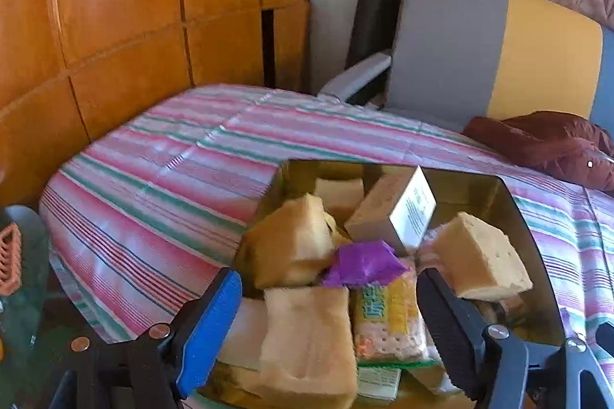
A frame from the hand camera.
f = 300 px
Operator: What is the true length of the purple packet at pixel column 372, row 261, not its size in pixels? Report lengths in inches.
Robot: 1.9 in
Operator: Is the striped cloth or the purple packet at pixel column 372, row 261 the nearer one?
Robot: the purple packet
